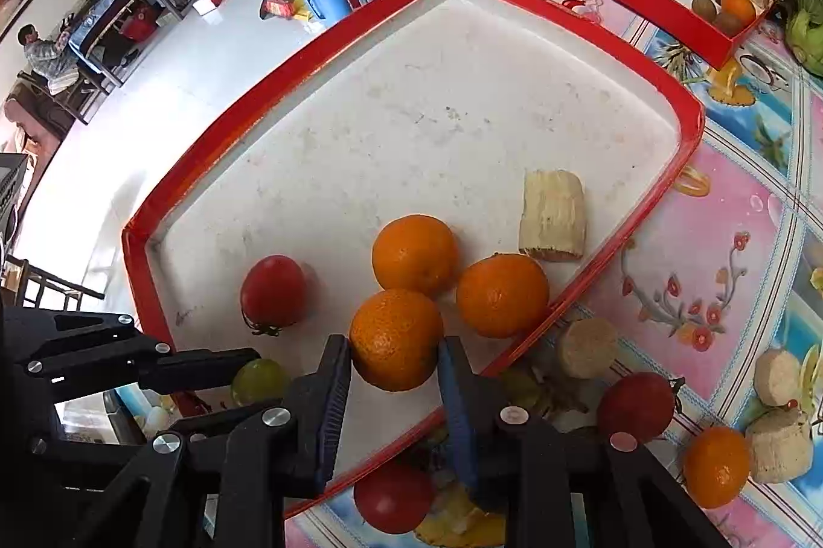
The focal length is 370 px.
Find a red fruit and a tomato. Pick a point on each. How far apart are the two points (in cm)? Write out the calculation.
Red fruit: at (276, 288), depth: about 16.0 cm
Tomato: at (397, 495), depth: about 12.1 cm
Difference in the image plane: about 9.4 cm
Depth difference = 16.0 - 12.1 = 3.9 cm
Total distance = sqrt(difference in the image plane^2 + depth difference^2) = sqrt(9.4^2 + 3.9^2) = 10.2 cm
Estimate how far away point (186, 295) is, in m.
0.204
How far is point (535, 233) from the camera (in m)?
0.140
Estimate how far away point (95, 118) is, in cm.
245.1
